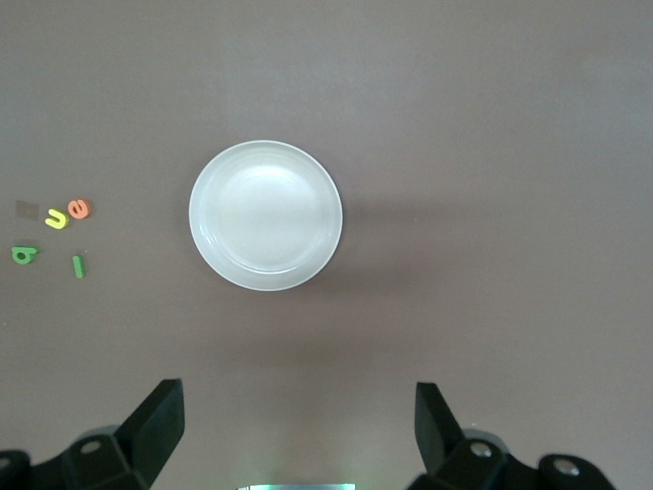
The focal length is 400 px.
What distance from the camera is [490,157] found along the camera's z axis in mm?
518

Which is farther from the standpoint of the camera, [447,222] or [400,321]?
[400,321]

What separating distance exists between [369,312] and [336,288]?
0.062 metres

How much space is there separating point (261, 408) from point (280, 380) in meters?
0.059

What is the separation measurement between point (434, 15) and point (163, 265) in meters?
0.479

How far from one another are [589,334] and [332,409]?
0.403m

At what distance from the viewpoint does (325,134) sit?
1.670 feet

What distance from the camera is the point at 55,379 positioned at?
596mm

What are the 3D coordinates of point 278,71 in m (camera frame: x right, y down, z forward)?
(-0.063, -0.217, 0.489)

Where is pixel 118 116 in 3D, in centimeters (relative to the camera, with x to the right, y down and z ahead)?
(-26.9, -16.6, 50.1)

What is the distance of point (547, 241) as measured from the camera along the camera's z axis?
1.795 ft

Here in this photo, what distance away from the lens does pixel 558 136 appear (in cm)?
51.1

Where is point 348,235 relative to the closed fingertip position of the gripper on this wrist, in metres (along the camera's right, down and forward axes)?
(0.037, -0.075, 0.379)

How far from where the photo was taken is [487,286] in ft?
1.848

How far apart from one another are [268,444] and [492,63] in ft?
2.092

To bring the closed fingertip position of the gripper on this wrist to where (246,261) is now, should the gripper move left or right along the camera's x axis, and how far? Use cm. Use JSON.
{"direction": "left", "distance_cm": 10.3}

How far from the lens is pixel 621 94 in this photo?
49.8 centimetres

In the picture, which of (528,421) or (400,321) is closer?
(400,321)

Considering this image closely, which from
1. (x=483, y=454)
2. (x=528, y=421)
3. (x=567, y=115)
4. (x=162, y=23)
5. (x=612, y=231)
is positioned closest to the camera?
(x=483, y=454)

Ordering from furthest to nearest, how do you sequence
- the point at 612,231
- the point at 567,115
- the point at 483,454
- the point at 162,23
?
the point at 612,231, the point at 567,115, the point at 162,23, the point at 483,454

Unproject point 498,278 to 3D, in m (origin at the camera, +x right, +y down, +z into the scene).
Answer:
(0.241, 0.045, 0.560)

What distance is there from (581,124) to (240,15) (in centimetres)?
45.1

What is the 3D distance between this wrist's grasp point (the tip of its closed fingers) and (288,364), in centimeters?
44.7

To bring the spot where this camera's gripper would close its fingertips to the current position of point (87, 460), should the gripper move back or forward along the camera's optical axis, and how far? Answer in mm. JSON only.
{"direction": "back", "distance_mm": 64}

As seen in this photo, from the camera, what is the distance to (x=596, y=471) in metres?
0.095

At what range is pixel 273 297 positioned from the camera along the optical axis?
1.853 ft

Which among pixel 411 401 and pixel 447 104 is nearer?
pixel 447 104
